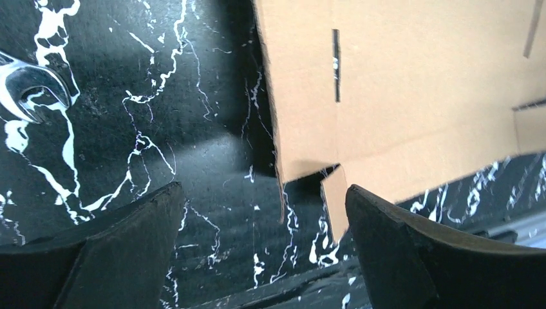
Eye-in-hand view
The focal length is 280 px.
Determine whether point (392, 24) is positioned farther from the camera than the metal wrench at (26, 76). yes
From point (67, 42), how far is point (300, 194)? 8.3 inches
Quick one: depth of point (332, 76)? 9.3 inches
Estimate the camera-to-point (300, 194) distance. 10.6 inches
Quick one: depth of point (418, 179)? 11.9 inches
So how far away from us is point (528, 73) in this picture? 13.1 inches
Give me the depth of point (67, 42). 6.5 inches
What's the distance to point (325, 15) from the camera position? 8.5 inches
